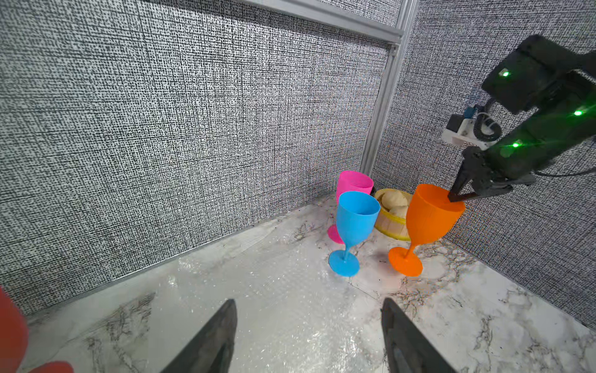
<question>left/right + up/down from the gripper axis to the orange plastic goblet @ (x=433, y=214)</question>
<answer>Shift 8.8 inches right and 4.4 inches down.</answer>
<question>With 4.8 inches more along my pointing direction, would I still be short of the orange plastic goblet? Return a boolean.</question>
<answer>true</answer>
